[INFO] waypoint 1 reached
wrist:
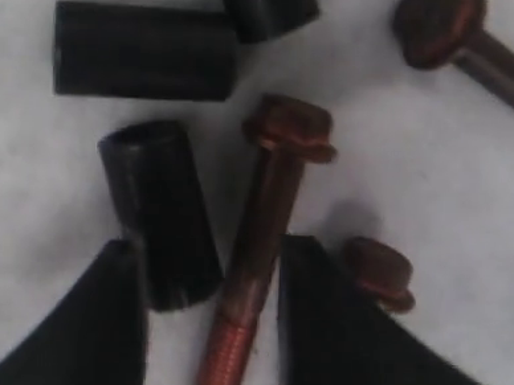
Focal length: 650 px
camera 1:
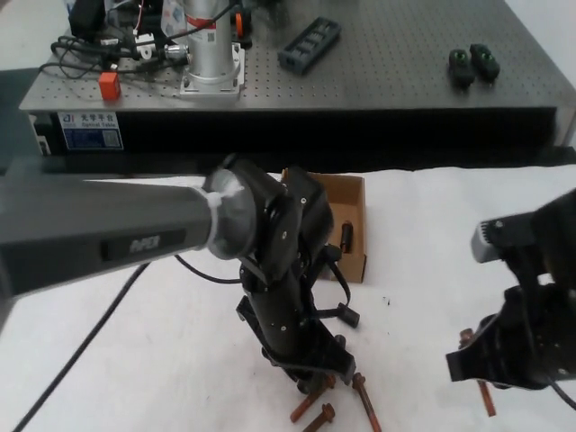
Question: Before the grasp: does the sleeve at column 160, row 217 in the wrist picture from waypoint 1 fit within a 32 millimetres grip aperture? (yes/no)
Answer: yes

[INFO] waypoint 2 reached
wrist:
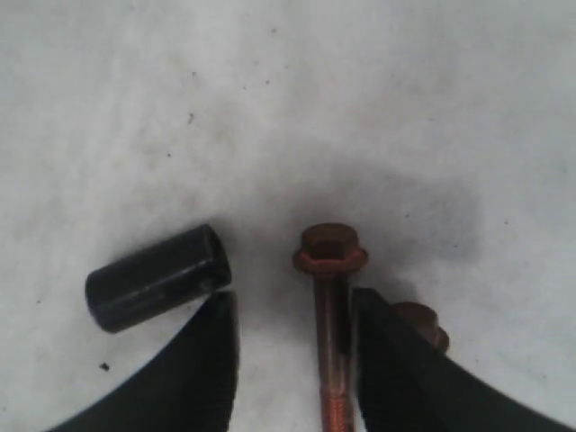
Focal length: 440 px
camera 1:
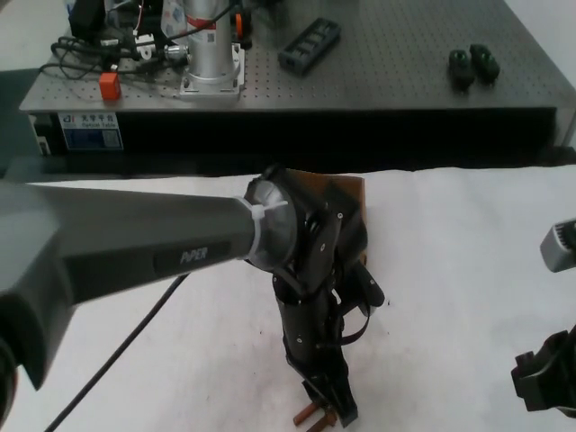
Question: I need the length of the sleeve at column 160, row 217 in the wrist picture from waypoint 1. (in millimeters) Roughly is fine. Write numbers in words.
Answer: thirty-eight millimetres

